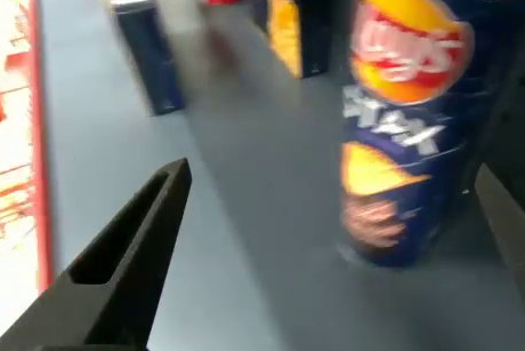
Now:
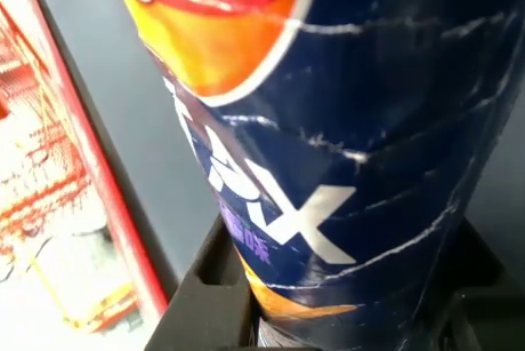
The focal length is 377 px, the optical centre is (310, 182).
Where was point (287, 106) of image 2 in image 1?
moved
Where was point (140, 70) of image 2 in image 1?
[103, 113]
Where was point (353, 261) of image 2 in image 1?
on the gripper
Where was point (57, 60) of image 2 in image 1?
[36, 90]
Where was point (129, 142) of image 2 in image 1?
[71, 186]
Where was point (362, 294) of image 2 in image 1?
on the gripper
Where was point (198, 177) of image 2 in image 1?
hidden
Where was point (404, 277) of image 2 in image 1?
on the gripper
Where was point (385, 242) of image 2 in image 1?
on the gripper
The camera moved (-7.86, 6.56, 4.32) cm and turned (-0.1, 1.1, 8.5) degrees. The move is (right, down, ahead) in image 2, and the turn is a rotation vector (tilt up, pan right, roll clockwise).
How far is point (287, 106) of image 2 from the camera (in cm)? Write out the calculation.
In image 1: it moved, so can't triangulate
Estimated depth ≈ 4.3 cm
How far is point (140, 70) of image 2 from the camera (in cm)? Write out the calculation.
In image 1: (103, 113)
Lens distortion: small
With the camera's turn undone = (103, 113) rotated by (0.1, -1.1, -8.5) degrees = (85, 144)
Parallax in y = 144 − 70 = 74 px
Pixels from centre = 144 − 182 = -38 px
Depth = (focal length × move down − pixels from centre × move ahead) ÷ parallax = (377 × 6.56 − (-38) × 4.32) ÷ 74 = (2473.12 − (-164.16)) ÷ 74 = 2637.28 ÷ 74 = 35.6 cm
